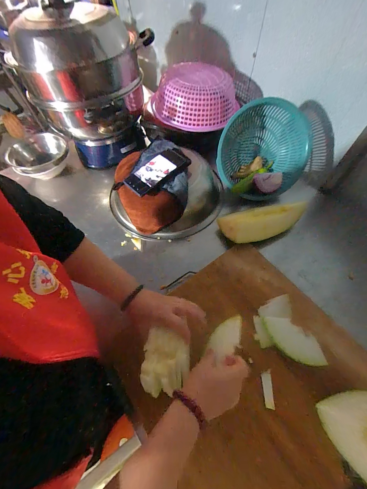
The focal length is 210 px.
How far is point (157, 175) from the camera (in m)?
0.565
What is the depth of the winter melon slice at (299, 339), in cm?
42.4
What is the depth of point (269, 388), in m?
0.393
